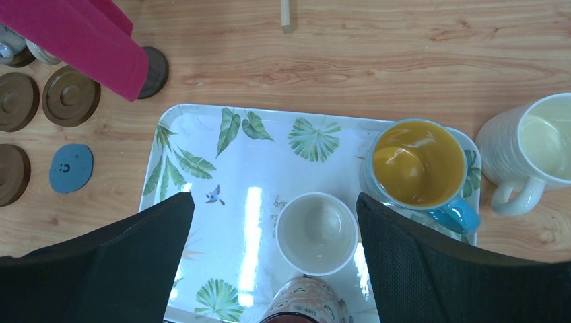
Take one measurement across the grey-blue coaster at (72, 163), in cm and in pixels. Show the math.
True size ≈ 8.1 cm
Edge pixels: (71, 144), (71, 192)
Size in pixels = 192 - 144 = 48 px
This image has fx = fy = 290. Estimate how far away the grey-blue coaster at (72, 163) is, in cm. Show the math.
Depth = focal length * true size / size in pixels = 290 * 8.1 / 48 = 48.9 cm
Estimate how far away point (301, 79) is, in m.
0.425
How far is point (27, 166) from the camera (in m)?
0.496
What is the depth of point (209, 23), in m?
0.469
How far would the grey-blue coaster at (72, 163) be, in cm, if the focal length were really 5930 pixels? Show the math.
Depth = focal length * true size / size in pixels = 5930 * 8.1 / 48 = 1000.7 cm
